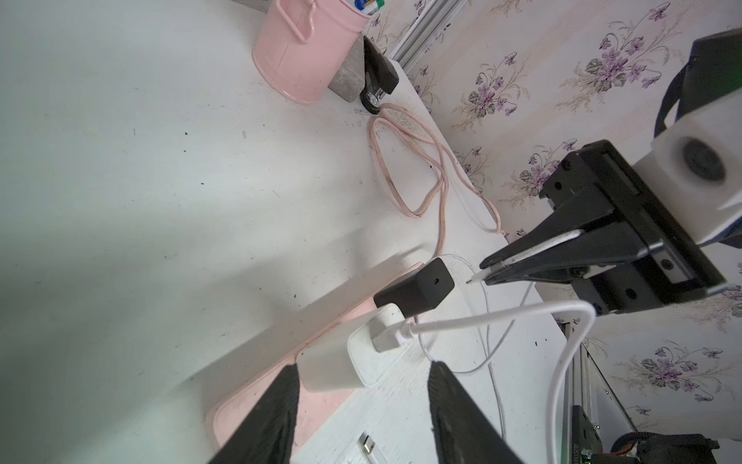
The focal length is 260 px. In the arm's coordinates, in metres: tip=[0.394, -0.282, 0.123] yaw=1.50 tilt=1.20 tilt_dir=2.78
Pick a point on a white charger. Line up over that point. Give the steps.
White charger: at (342, 361)
Spot straight below the gripper: (262, 400)
Offset right in the picture ≈ 0.011 m
Offset up in the picture ≈ 0.011 m
Picture right, in the arm's axes = (cos(yaw), sin(yaw)) = (cos(1.50), sin(1.50)) = (0.071, 0.997)
Picture up, in the arm's axes = (-sin(yaw), cos(yaw)) = (-0.997, 0.071)
Move = offset right × picture right + offset up × picture up = 0.011 × (0.071, 0.997) + 0.011 × (-0.997, 0.071) = (-0.010, 0.012) m
Goal = tip + move = (0.394, -0.282) + (-0.010, 0.012) = (0.384, -0.270) m
Distance to move = √((-0.010)² + 0.012²) = 0.016 m
Already lined up (within 0.02 m)? 0.016 < 0.02, so yes
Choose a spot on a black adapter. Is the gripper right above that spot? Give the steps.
Black adapter: at (413, 289)
Spot straight below the gripper: (262, 400)
Offset right in the picture ≈ 0.073 m
Offset up in the picture ≈ 0.066 m
Picture right, in the arm's axes = (cos(yaw), sin(yaw)) = (cos(1.50), sin(1.50)) = (0.071, 0.997)
Picture up, in the arm's axes = (-sin(yaw), cos(yaw)) = (-0.997, 0.071)
Move = offset right × picture right + offset up × picture up = 0.073 × (0.071, 0.997) + 0.066 × (-0.997, 0.071) = (-0.061, 0.077) m
Goal = tip + move = (0.394, -0.282) + (-0.061, 0.077) = (0.333, -0.205) m
Distance to move = √((-0.061)² + 0.077²) = 0.098 m
Lined up (within 0.02 m)? 0.098 ≥ 0.02, so no
